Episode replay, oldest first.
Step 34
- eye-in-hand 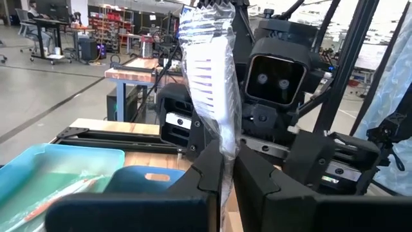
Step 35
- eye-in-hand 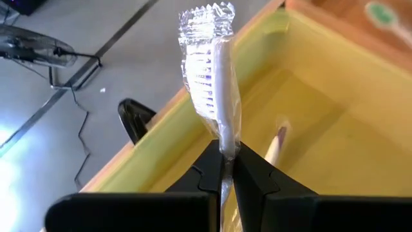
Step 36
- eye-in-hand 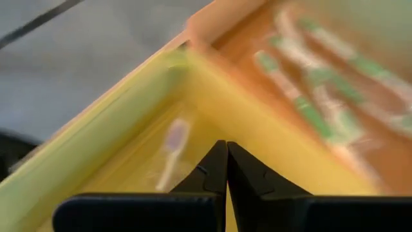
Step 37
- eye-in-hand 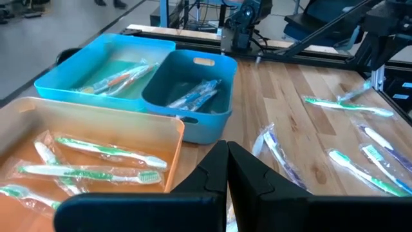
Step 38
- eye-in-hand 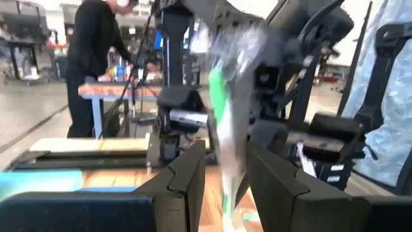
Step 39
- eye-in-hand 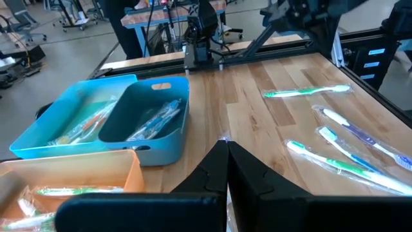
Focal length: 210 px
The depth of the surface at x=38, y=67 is 3.59 m.
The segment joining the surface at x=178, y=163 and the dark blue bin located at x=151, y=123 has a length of 0.11 m.
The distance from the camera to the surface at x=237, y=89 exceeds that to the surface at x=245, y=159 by 0.46 m.
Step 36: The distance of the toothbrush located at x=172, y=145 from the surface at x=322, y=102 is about 0.16 m.
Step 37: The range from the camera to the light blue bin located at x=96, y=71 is 0.49 m.
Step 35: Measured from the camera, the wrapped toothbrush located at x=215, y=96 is 0.09 m away.
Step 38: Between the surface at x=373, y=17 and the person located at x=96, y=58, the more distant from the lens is the surface at x=373, y=17.
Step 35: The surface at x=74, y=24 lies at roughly 1.71 m from the camera.
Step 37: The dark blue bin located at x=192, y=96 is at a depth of 0.40 m.
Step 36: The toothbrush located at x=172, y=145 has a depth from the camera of 0.19 m.
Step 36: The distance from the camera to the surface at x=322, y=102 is 0.21 m.
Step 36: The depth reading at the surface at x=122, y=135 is 0.18 m.
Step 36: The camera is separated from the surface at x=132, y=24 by 1.18 m.
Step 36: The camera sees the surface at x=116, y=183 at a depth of 0.17 m.
